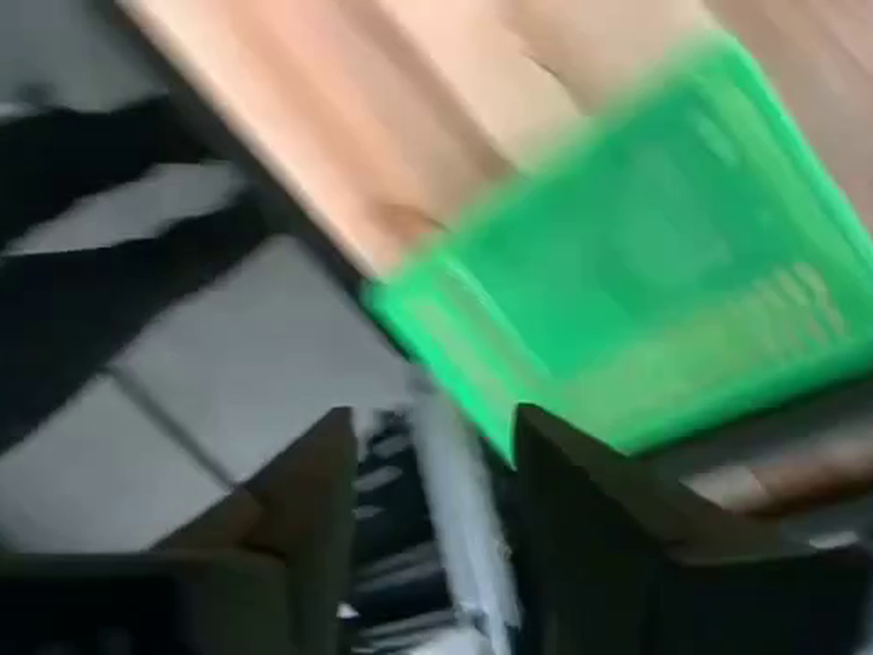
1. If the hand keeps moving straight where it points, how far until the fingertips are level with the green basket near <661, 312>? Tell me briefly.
The green basket near <661, 312>: 14.9cm.
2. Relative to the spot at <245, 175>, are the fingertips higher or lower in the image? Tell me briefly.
The fingertips are lower in the image.
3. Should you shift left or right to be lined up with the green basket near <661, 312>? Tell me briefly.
The green basket near <661, 312>? right.
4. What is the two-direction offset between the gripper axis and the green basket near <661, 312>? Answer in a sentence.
The gripper should go 11.2cm right and 2.8cm down.
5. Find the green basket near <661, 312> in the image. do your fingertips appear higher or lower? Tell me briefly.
In the image, the fingertips appear lower than the green basket near <661, 312>.
